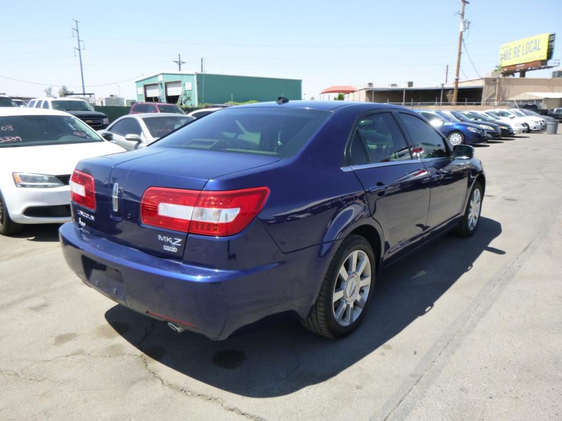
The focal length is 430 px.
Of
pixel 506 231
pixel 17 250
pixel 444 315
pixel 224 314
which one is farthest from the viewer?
pixel 506 231

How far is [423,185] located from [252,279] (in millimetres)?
2170

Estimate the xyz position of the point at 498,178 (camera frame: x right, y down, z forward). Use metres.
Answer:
(5.20, -0.76, 10.24)

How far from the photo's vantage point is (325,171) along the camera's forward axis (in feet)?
9.05

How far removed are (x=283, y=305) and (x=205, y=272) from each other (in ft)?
1.79

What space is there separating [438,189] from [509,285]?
1.10 meters

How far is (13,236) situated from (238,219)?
14.7 feet

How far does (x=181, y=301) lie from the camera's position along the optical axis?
2.25 meters

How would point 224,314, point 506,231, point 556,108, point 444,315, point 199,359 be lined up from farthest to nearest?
point 556,108
point 506,231
point 444,315
point 199,359
point 224,314

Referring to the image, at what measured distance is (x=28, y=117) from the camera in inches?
251

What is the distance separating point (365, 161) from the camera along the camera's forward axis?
3.19 metres

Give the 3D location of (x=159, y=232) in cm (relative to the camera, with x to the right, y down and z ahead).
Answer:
(-67, 12, 237)

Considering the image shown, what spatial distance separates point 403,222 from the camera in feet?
11.6

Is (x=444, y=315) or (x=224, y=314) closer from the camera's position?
(x=224, y=314)

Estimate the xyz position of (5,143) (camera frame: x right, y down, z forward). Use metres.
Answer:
(-3.72, -0.90, 5.79)

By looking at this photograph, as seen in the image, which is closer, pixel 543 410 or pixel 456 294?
pixel 543 410

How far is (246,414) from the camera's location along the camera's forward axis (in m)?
2.31

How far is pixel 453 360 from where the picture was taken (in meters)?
2.81

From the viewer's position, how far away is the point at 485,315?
135 inches

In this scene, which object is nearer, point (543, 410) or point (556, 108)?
point (543, 410)

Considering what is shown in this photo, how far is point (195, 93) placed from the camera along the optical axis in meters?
41.2

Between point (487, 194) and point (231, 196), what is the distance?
7.40 metres

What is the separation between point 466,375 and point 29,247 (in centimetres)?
475
